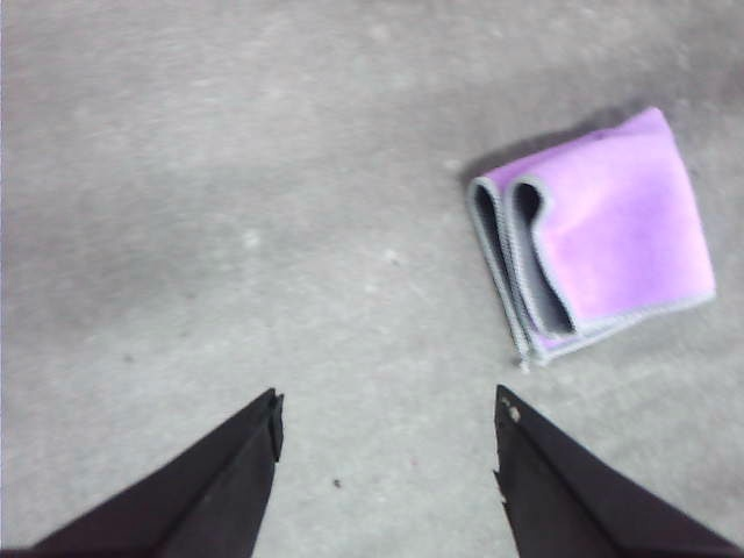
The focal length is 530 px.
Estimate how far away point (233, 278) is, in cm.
28.4
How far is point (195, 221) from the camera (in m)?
0.28
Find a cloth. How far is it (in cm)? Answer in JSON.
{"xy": [587, 223], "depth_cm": 31.4}
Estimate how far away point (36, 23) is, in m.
0.27
